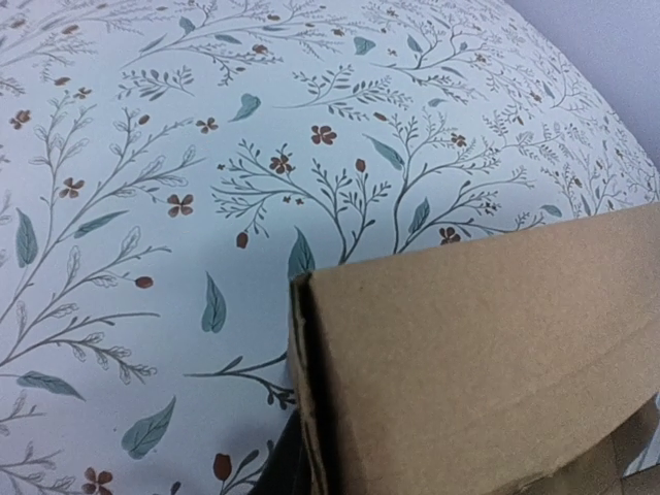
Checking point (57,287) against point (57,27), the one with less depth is point (57,287).
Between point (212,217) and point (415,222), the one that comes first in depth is point (212,217).
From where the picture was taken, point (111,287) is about 5.3 inches away.
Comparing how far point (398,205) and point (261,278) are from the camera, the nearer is point (261,278).
